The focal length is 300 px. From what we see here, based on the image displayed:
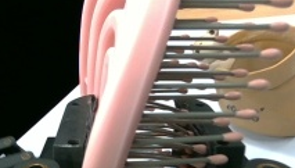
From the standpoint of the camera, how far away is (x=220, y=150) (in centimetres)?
8.0

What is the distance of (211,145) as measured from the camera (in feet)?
0.263

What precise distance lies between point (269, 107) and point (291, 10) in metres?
0.249

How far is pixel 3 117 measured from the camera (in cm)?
121.0

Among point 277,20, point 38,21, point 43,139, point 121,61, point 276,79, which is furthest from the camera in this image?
point 38,21

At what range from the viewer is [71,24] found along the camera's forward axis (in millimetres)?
1398

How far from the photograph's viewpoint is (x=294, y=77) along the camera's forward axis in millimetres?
245

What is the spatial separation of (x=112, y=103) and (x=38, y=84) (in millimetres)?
1342

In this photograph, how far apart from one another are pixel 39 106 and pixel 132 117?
1370 millimetres

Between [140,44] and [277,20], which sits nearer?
[140,44]

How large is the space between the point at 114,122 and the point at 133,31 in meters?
0.019

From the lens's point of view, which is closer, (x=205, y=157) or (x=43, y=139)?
(x=205, y=157)

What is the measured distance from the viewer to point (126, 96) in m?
0.060

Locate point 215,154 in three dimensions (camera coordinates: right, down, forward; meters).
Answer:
(0.017, 0.018, 0.079)

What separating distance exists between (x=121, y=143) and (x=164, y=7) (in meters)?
0.029

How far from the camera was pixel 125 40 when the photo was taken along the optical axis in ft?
0.199

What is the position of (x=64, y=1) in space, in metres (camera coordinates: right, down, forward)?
(-0.379, -0.371, 1.352)

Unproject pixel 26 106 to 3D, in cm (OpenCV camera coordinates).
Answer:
(-53.9, 9.8, 128.7)

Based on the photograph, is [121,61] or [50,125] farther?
[50,125]

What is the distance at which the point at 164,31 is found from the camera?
0.199ft

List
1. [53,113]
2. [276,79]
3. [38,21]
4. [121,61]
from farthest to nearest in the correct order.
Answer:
[38,21] → [53,113] → [276,79] → [121,61]

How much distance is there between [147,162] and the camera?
0.254 feet

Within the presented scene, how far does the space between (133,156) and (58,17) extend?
53.68 inches
